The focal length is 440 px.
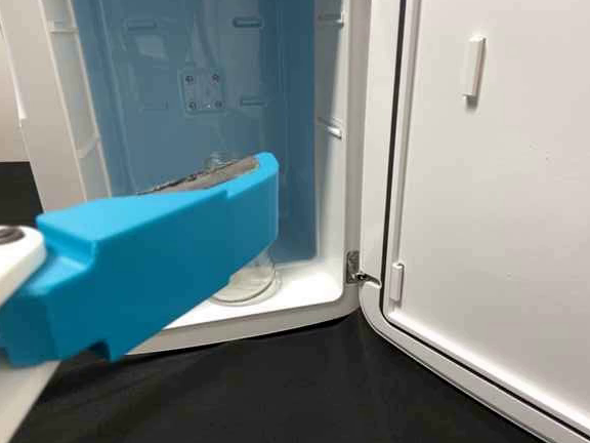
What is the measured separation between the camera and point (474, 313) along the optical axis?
1.079ft

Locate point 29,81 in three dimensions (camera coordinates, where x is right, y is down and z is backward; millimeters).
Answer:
(-175, -92, -295)

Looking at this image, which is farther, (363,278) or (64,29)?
(363,278)

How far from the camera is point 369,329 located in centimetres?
42.6

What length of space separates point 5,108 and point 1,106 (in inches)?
0.43

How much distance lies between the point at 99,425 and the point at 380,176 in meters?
0.296

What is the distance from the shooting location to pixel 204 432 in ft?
1.100

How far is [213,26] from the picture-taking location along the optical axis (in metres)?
0.501

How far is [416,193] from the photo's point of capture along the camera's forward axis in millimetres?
343

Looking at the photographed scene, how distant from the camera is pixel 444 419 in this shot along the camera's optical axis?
331mm

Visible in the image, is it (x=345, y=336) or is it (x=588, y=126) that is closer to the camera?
(x=588, y=126)

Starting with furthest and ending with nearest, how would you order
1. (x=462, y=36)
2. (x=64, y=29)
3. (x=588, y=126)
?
(x=64, y=29) > (x=462, y=36) > (x=588, y=126)

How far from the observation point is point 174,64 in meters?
0.505

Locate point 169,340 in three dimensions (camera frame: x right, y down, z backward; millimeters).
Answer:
(-117, 112, -416)

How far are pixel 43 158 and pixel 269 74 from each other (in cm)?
29.5

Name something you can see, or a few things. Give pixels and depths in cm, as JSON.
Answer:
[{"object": "flask", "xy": [246, 279], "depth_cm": 48.0}, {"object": "door", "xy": [507, 183], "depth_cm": 28.5}]

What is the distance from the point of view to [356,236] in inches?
16.03

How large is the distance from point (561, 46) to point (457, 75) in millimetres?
63
